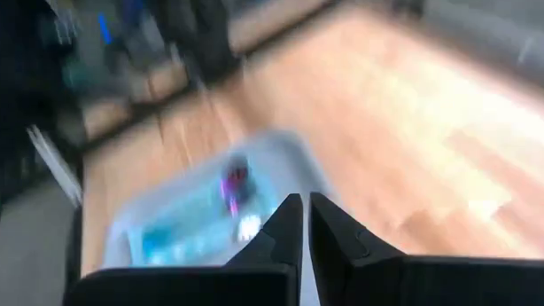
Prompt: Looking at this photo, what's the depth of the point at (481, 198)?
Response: 32.8 cm.

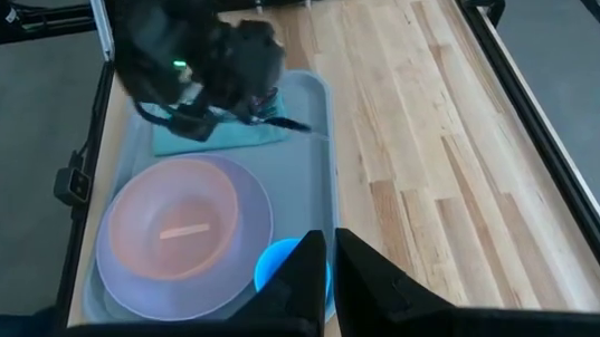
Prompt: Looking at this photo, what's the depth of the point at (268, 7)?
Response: 82.0 cm.

